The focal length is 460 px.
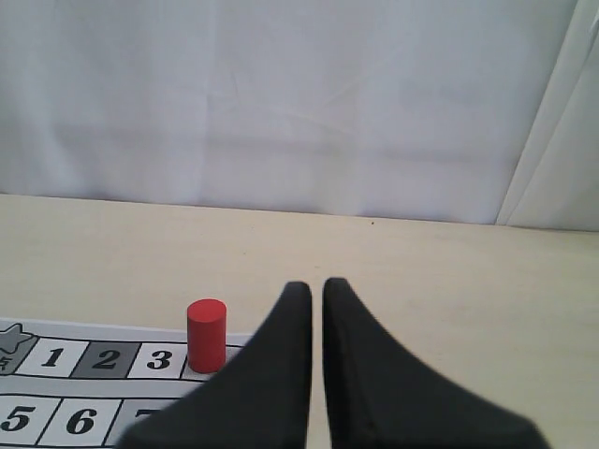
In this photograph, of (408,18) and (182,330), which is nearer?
(182,330)

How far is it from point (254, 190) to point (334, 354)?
0.64m

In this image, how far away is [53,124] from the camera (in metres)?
0.68

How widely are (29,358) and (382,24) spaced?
0.56 metres

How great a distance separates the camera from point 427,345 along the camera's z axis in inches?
18.27

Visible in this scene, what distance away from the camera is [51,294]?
0.50 meters

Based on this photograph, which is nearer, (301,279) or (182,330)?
(182,330)

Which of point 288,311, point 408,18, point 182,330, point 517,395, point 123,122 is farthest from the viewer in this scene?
point 123,122

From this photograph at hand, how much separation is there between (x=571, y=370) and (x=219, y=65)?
1.803 ft

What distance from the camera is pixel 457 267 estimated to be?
0.61 meters

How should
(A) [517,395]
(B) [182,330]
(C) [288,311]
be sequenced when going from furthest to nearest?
(B) [182,330]
(A) [517,395]
(C) [288,311]

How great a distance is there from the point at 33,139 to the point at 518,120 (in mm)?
713

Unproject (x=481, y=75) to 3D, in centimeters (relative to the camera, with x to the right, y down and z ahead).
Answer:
(25.6, -18.3, 65.0)

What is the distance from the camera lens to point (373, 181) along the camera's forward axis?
0.72 meters

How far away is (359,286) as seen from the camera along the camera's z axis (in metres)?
0.55

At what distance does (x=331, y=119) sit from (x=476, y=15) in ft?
0.77

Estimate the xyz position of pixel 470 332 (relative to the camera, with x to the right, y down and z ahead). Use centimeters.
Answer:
(18.0, 13.3, 48.8)

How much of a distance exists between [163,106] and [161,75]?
43mm

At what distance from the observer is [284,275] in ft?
1.84

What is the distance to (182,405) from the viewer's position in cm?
6.3

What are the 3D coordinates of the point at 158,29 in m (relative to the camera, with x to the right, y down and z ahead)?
(-0.188, -0.237, 0.624)

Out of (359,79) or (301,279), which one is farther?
(359,79)

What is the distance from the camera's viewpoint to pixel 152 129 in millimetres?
684
